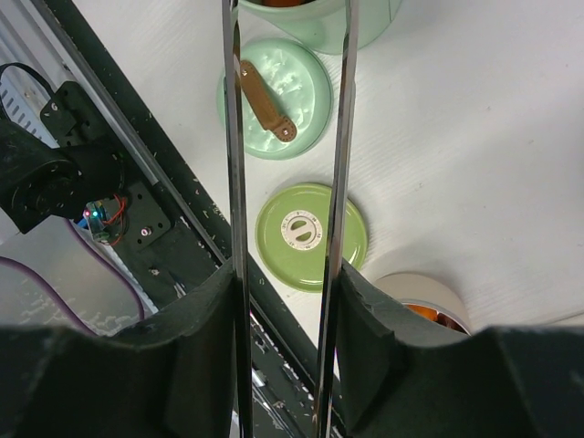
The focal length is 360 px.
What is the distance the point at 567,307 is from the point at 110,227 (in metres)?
0.484

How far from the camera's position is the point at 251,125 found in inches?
12.89

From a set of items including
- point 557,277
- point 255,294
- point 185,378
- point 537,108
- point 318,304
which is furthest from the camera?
point 255,294

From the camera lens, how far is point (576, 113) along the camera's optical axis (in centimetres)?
27.3

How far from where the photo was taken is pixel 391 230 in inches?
13.52

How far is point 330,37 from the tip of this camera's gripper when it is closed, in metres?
0.169

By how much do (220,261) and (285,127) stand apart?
0.601ft

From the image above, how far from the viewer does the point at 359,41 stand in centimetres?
28.3

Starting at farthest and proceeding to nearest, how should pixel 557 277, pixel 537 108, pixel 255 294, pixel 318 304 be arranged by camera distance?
pixel 255 294 → pixel 318 304 → pixel 557 277 → pixel 537 108

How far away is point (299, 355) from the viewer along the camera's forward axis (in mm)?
425

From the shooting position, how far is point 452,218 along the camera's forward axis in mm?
324

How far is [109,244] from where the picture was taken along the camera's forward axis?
437 mm

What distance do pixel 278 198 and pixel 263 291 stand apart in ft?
0.408

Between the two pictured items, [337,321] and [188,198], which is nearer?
[337,321]

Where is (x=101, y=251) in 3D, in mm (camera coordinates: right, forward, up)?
(-244, 454, -40)

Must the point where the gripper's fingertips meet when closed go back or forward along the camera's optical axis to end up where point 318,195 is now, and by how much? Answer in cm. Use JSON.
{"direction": "forward", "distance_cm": 19.1}

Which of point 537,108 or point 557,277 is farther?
point 557,277

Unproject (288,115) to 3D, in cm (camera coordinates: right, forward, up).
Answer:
(-0.3, 31.5, 9.3)

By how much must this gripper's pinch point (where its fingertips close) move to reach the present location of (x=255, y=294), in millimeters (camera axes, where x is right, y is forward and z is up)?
(-42, 272, -71)

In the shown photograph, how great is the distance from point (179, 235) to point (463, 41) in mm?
337

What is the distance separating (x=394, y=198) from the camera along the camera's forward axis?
0.334 metres

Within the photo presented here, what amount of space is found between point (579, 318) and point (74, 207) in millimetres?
470

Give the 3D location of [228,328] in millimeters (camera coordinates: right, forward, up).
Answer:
(-18, 99, -30)

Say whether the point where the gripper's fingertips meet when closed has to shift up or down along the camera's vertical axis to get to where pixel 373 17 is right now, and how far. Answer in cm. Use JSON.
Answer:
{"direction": "up", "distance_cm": 15.9}

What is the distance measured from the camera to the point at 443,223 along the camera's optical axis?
32.7cm

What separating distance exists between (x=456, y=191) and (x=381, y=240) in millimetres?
81

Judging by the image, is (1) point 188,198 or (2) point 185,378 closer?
(2) point 185,378
